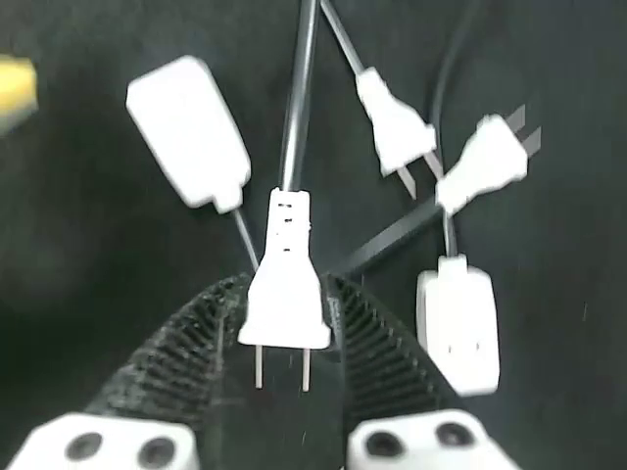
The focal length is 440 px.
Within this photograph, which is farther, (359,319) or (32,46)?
(32,46)

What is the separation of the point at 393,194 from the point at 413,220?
0.015 meters

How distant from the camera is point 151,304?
0.198 metres

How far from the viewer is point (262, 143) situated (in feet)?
0.623

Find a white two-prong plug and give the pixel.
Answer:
[284,264]

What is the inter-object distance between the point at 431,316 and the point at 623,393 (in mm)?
114

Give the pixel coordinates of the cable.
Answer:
[300, 98]

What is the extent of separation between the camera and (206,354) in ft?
0.319

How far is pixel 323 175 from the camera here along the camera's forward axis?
193 millimetres

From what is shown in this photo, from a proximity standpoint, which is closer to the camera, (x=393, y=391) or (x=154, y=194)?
(x=393, y=391)

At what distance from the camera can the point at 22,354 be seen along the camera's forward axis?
0.199 meters

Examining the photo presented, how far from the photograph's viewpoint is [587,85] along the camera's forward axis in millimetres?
193

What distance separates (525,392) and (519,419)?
0.56 inches

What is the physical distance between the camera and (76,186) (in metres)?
0.189

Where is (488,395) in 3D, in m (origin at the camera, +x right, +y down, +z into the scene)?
(0.086, 0.079, 0.212)

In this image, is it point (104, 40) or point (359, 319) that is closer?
point (359, 319)

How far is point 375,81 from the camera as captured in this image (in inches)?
7.27

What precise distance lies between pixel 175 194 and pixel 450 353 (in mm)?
135

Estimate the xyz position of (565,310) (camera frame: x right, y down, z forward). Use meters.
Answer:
(0.120, 0.038, 0.208)
